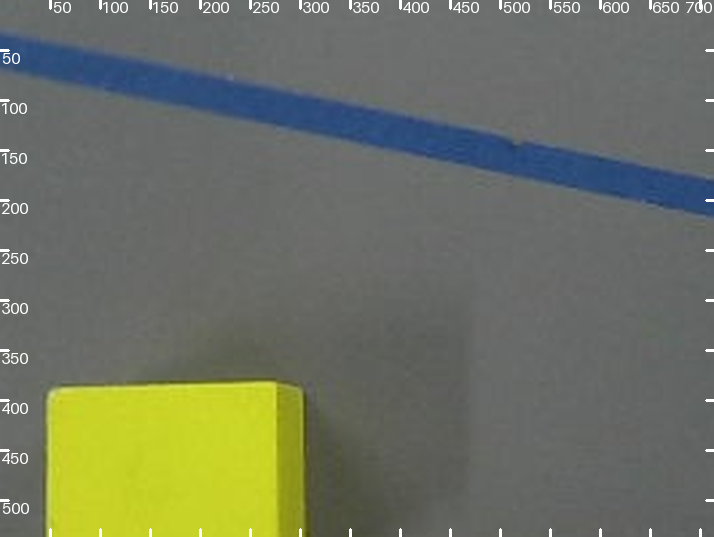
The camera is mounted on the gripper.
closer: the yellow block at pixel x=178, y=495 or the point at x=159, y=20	The yellow block at pixel x=178, y=495.
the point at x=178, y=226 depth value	337 mm.
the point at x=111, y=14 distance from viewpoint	345 mm.
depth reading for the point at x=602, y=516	320 mm.
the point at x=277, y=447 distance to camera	280 mm.
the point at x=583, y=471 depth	322 mm.
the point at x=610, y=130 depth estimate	331 mm.
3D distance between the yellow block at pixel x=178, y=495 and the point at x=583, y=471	108 mm.
